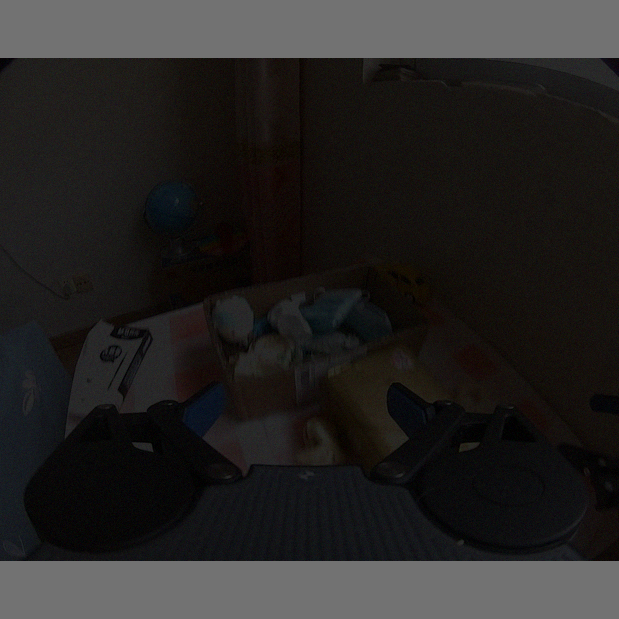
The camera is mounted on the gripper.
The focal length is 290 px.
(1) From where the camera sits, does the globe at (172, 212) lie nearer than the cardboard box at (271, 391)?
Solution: nope
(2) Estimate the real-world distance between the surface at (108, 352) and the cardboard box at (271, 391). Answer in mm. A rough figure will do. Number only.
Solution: 243
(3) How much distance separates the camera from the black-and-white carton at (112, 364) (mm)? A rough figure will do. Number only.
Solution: 303
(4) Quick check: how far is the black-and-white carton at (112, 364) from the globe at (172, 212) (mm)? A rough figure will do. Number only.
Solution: 715
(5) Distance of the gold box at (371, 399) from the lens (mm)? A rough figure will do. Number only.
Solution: 231
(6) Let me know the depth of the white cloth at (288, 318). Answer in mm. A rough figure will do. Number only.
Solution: 298
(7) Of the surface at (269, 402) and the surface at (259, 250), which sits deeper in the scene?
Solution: surface at (259, 250)
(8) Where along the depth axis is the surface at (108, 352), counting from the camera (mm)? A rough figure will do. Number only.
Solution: 318
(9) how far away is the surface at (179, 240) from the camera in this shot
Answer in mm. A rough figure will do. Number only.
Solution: 988
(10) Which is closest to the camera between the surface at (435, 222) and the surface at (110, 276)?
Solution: surface at (435, 222)
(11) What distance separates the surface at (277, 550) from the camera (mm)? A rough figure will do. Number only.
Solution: 38
